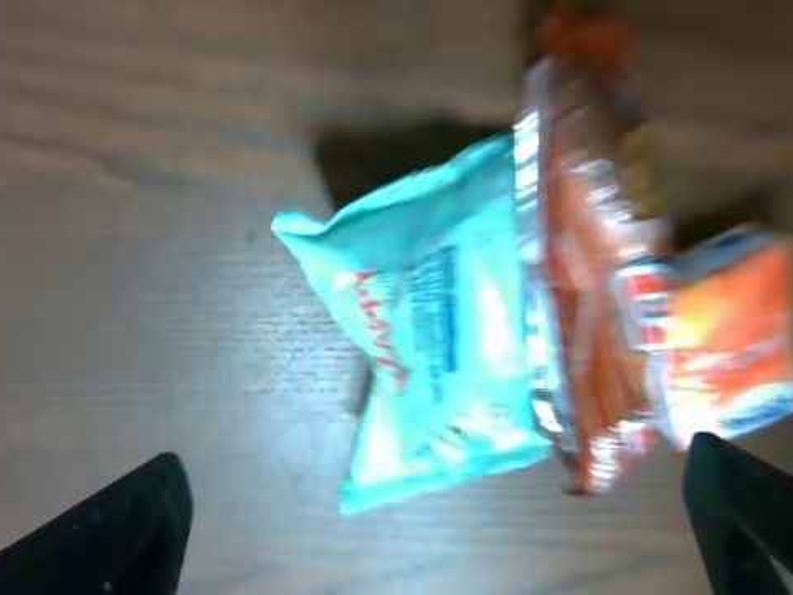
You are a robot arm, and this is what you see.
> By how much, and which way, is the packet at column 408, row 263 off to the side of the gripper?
0.5 cm to the left
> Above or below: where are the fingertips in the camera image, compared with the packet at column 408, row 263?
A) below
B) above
A) below
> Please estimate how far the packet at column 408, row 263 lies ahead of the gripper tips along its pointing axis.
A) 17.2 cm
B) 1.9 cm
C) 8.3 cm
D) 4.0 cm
C) 8.3 cm
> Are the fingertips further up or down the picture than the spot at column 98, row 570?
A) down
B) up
B) up
